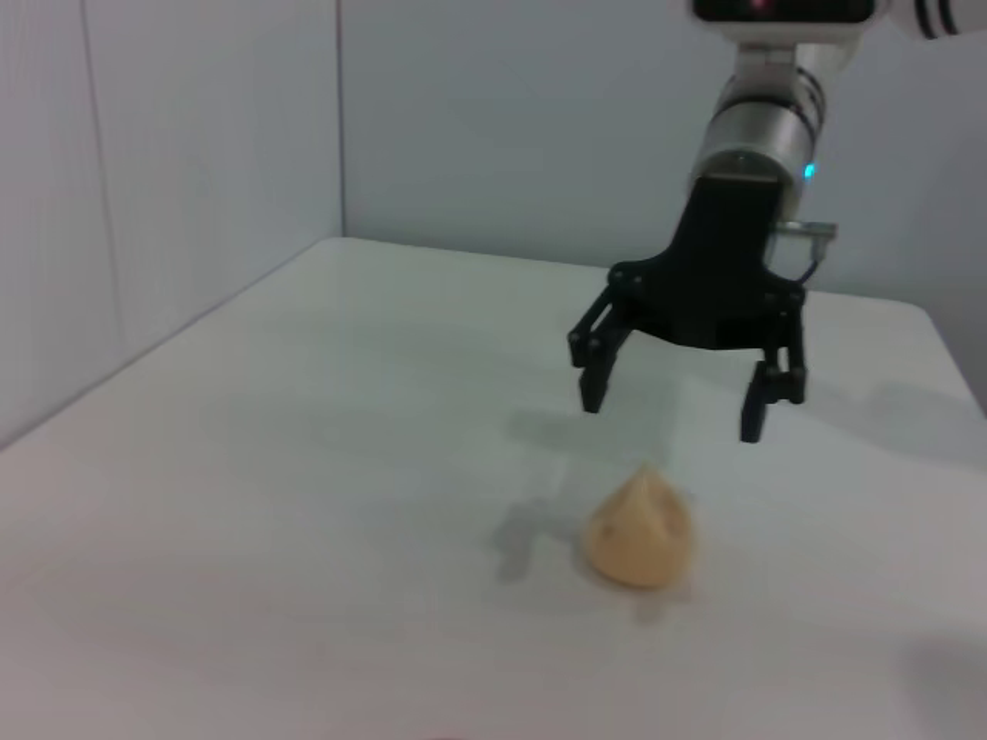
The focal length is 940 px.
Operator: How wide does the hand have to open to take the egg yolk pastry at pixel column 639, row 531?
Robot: About 5.6 centimeters.
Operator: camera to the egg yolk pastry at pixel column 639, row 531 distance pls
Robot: About 45.6 centimeters.
